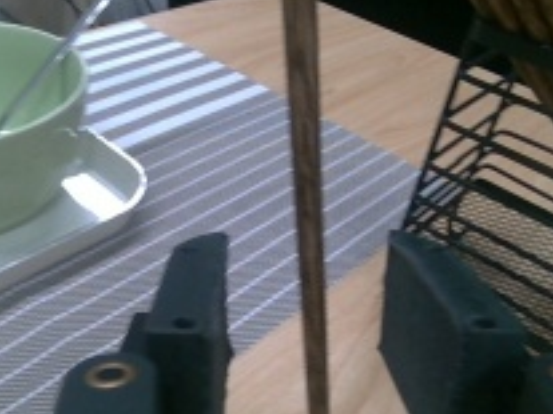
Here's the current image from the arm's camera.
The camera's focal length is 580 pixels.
Q1. depth from camera for the surface at (476, 207)
A1. About 0.333 m from the camera.

Q2. Please report the distance between the lens and the surface at (9, 126).
A2. Approximately 0.289 m.

Q3. distance from camera to the surface at (166, 110)?
A3. 0.376 m or so.

Q4. Which sits further from the lens, the surface at (273, 12) or the surface at (361, 388)?
A4. The surface at (273, 12) is the farther one.

Q5. Please determine how far apart the surface at (166, 110) and the surface at (476, 207) are.
A5. Approximately 0.198 m.

Q6. What's the camera's distance to the surface at (140, 284)?
A6. Its depth is about 0.256 m.

Q7. Let me check the distance from the surface at (361, 388) to the surface at (273, 12).
A7. 0.398 m or so.

